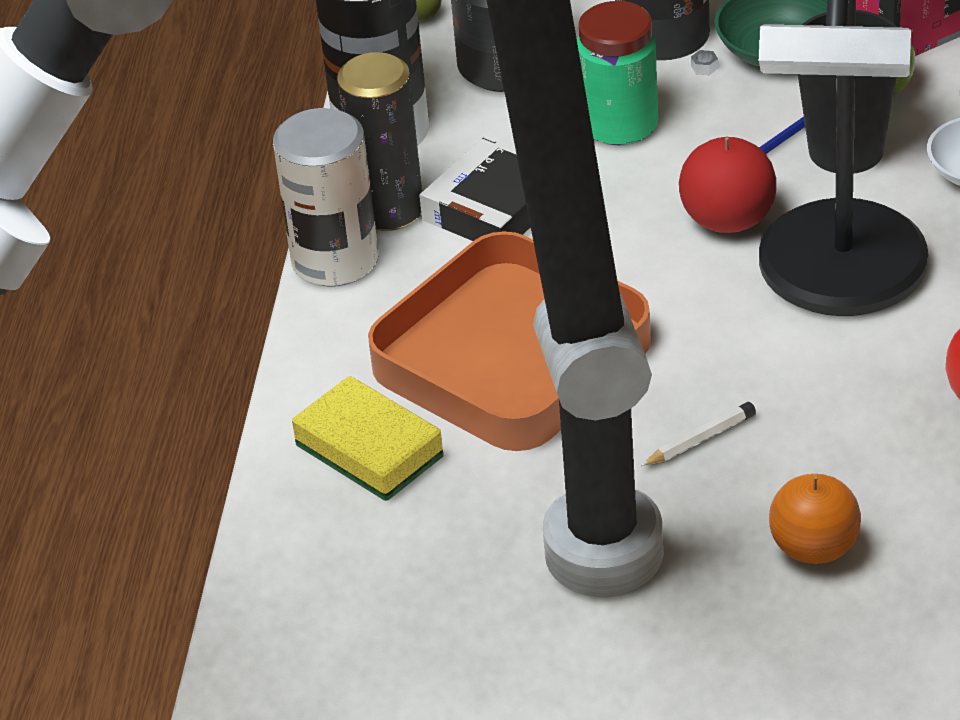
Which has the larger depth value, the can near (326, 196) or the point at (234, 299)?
point at (234, 299)

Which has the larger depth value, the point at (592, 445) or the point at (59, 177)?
point at (59, 177)

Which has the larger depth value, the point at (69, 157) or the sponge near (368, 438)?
point at (69, 157)

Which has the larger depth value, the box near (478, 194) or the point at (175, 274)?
point at (175, 274)

